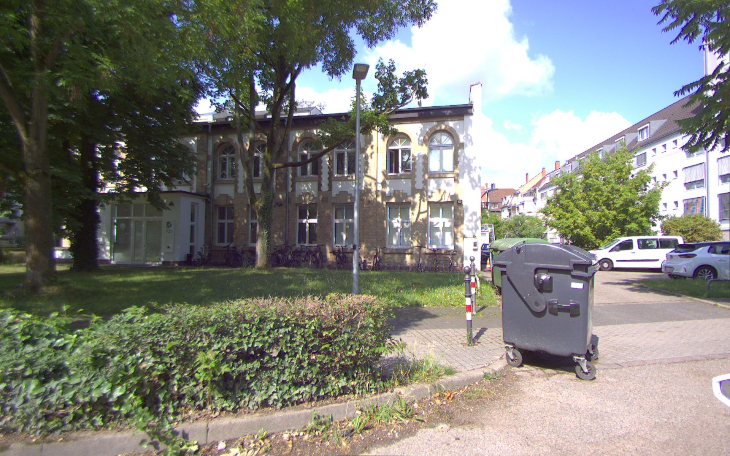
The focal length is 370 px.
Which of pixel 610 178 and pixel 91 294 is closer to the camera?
pixel 91 294

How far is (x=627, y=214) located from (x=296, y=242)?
23826 mm

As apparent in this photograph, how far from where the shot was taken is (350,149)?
2024cm

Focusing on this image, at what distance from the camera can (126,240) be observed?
22.2 metres

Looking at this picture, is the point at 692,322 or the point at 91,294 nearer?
the point at 692,322

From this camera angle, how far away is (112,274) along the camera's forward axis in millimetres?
10330

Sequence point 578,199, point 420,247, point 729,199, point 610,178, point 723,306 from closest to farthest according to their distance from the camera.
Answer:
point 723,306 → point 420,247 → point 610,178 → point 578,199 → point 729,199

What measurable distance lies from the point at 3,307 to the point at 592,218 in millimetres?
32161

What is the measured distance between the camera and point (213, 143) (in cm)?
2175

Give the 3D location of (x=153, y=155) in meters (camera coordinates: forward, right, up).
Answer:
(13.84, -7.95, 2.68)

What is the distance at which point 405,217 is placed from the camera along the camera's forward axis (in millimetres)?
19465

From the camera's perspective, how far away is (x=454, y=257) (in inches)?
666

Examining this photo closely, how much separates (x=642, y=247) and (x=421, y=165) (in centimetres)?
1312

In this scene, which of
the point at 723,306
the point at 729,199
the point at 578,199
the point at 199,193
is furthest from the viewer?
the point at 729,199

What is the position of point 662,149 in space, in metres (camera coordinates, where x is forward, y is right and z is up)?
(40.78, 32.17, 8.55)

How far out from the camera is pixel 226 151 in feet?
72.8

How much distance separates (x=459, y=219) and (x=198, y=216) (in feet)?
45.8

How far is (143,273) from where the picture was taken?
1149 cm

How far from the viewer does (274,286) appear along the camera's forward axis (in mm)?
8703

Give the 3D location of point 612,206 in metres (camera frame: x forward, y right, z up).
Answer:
(27.99, 18.28, 1.78)

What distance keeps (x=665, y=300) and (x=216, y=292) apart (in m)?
10.3

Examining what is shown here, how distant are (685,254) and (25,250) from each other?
113 feet

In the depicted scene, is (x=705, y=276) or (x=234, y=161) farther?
(x=234, y=161)
